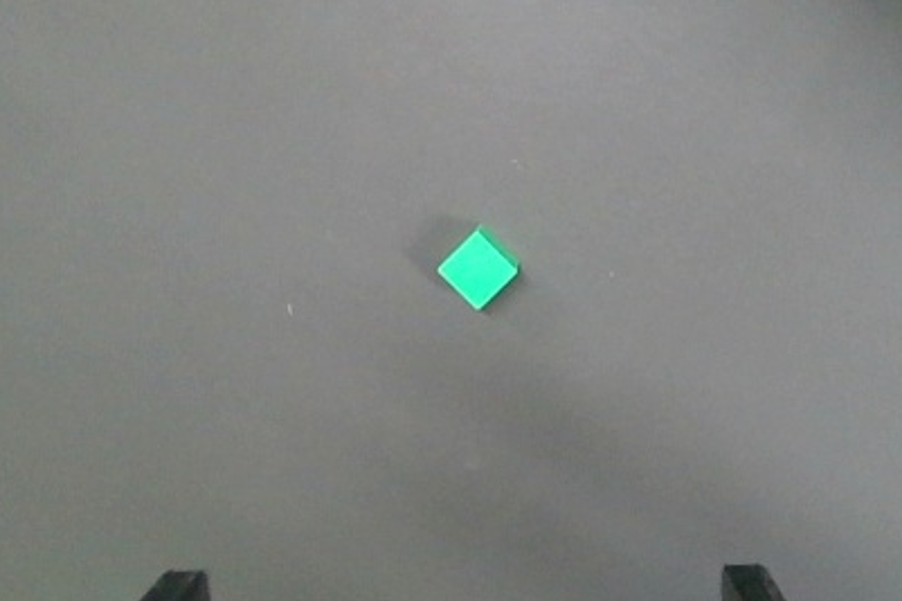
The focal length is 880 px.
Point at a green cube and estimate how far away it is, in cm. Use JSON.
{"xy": [480, 268], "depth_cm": 56.0}
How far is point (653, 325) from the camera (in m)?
0.572
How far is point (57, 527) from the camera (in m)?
0.612
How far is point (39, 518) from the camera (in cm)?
61.2
